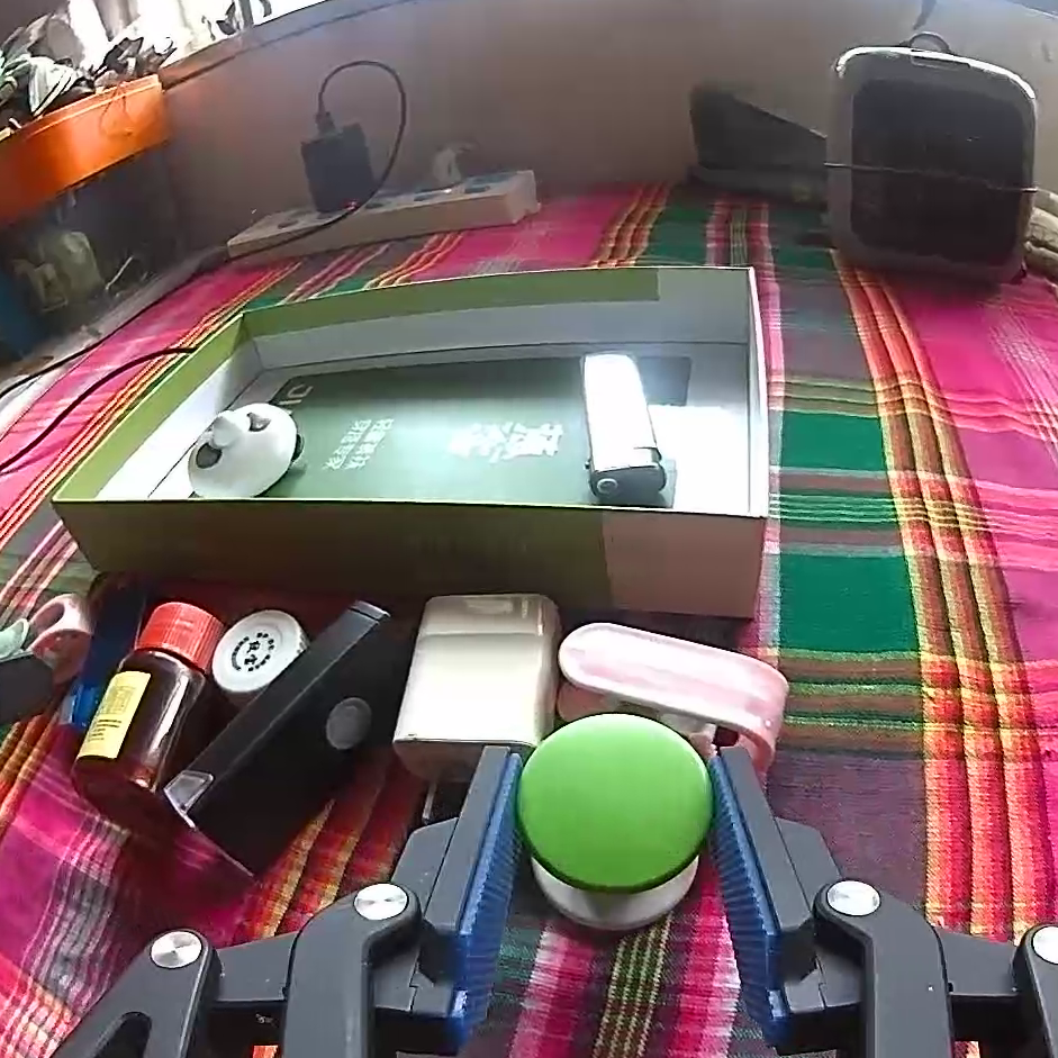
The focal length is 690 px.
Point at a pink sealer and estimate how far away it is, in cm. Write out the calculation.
Position in the image: (714, 695)
Edges: (558, 661), (782, 721)
Size in pixels = sqrt((782 - 558)^2 + (721 - 661)^2) = 232 px
Physical size: about 4.7 cm
Depth = focal length * physical size / size in pixels = 690 * 4.7 / 232 = 14.0 cm
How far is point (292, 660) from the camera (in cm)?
14.7
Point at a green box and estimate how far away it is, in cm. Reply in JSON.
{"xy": [464, 376], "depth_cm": 27.3}
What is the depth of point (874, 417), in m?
0.237
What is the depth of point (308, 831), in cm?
14.3
